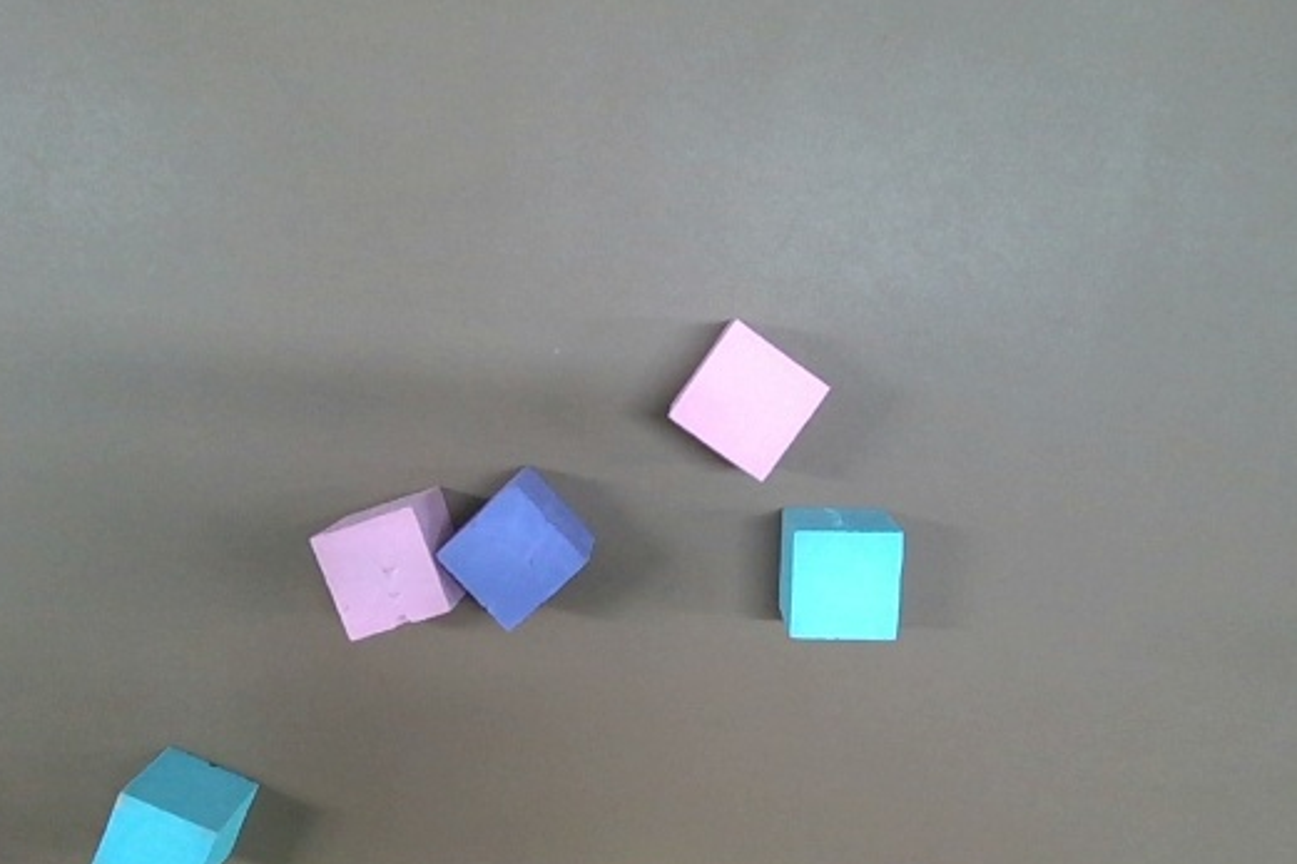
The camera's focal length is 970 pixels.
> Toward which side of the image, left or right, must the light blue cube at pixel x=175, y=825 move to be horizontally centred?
right
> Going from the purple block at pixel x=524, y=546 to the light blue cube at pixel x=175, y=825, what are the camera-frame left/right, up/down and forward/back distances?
21.2cm left, 16.4cm down and 4.6cm forward
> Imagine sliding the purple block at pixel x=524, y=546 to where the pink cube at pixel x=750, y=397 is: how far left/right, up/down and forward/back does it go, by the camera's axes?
11.8cm right, 7.6cm up and 2.8cm back
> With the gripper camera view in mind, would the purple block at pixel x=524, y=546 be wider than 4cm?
yep
